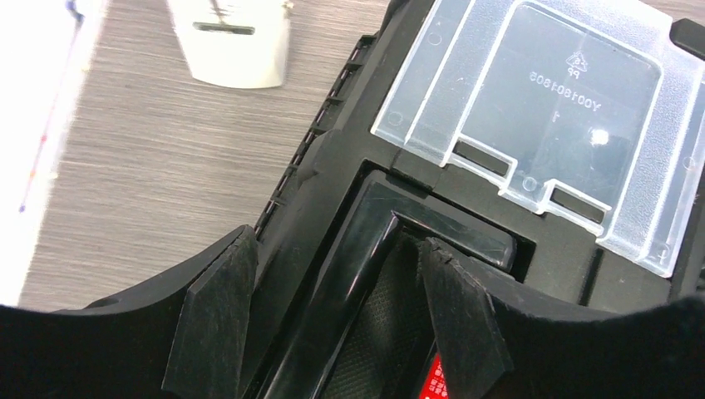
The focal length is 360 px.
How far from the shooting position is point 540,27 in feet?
0.558

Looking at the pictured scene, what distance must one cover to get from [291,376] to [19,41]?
0.432m

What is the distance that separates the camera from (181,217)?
33.0 cm

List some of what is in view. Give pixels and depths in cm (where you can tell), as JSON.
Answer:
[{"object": "black handle", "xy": [357, 275], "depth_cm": 13.5}, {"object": "clear compartment lid", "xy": [549, 109]}]

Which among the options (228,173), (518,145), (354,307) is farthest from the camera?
(228,173)

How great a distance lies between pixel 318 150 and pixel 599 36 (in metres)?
0.147

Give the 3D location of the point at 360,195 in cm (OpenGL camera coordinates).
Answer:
(0.3, 0.2, -14.3)

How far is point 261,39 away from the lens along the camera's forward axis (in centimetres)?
30.2

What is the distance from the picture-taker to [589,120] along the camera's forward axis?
163 millimetres

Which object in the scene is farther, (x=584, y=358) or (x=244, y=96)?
(x=244, y=96)

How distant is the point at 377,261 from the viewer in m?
0.139

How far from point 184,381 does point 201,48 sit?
0.303 metres

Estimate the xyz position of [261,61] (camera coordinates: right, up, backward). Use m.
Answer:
(-0.082, 0.126, -0.324)

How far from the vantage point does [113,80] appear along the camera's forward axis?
1.141ft

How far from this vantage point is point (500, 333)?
0.076 metres

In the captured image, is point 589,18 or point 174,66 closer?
point 589,18

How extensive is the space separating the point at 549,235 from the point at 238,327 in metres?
0.126

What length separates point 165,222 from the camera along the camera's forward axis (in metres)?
0.328
